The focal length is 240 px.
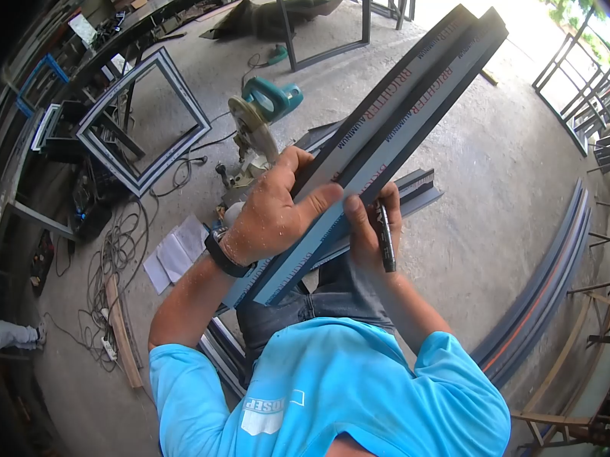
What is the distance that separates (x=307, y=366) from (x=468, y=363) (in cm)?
24.5

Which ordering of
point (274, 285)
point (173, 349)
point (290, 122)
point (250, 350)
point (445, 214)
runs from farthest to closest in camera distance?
1. point (290, 122)
2. point (445, 214)
3. point (250, 350)
4. point (274, 285)
5. point (173, 349)

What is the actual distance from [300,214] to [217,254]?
0.100 metres

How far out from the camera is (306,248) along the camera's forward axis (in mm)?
306

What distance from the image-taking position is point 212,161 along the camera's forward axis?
3.526 ft

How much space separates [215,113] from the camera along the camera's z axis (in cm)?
116.7

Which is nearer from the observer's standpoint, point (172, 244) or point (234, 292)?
point (234, 292)

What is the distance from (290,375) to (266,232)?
0.209 m

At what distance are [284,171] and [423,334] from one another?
326 millimetres

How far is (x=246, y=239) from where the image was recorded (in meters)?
0.233

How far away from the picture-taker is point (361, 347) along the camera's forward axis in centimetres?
36.0

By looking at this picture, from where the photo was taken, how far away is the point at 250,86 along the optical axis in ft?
1.995

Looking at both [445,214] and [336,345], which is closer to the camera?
[336,345]

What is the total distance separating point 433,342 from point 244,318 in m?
0.388

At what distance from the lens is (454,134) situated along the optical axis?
3.373ft

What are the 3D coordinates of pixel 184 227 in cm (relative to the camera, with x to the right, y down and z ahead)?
(-54.6, -0.6, 96.2)

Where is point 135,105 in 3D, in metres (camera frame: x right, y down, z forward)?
(-1.347, -0.968, 1.290)

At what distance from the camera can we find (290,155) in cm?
24.5

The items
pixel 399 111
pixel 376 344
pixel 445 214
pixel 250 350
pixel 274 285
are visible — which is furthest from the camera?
pixel 445 214

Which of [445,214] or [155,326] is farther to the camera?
[445,214]

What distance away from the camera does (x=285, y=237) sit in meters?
0.235

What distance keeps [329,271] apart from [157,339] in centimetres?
38.1

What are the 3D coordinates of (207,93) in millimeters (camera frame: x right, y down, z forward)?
(-661, -898, 1272)
